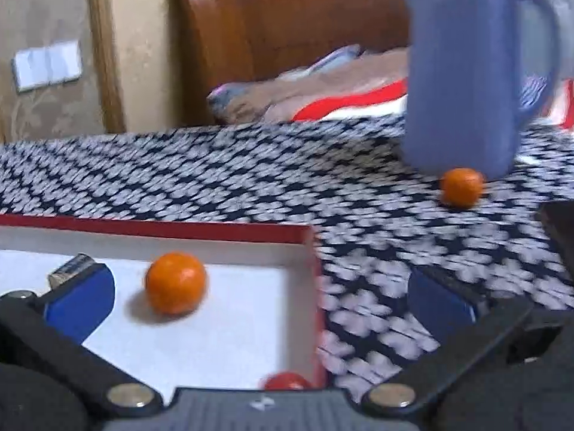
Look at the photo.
If someone wrote a minus sign in front of their answer for the length of the orange at 176,278 minus the length of the blue jug, did they err?
Answer:
no
If a sensor reports each object's distance from the lens in meters, which reading would be higher, the orange at 176,278 or the blue jug?
Answer:
the blue jug
Exchanging the orange at 176,278 with the blue jug, does the orange at 176,278 travel toward the image's left or right side?
Answer:
right
To keep a napkin apart from the orange at 176,278, which side of the photo, right or left, should it be placed on?
Answer:
right
After a vertical flip of this frame, where would the blue jug appear: left or right?
Answer:
right
After setting the jaws for the blue jug and then reaching for the orange at 176,278, is the jaw gap too narrow or too wide?
Answer:
too wide
